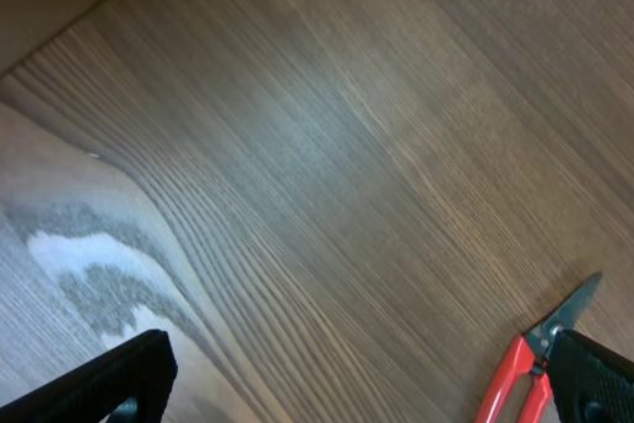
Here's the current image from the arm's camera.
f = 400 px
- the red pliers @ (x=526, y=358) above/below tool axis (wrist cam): down: 16.7cm
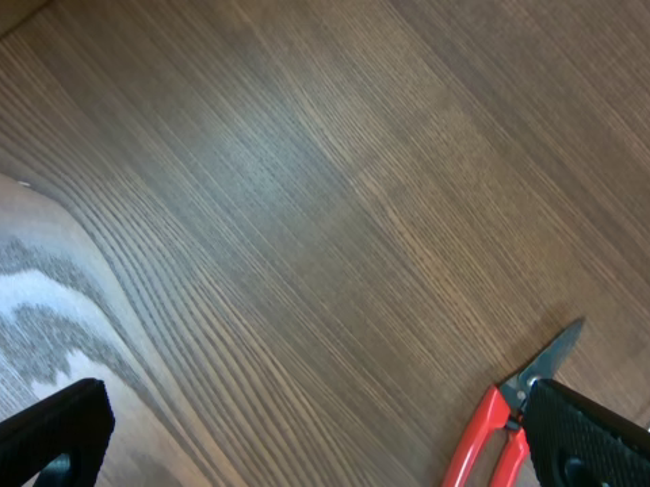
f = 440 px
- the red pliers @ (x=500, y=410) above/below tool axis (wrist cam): down: 16.7cm
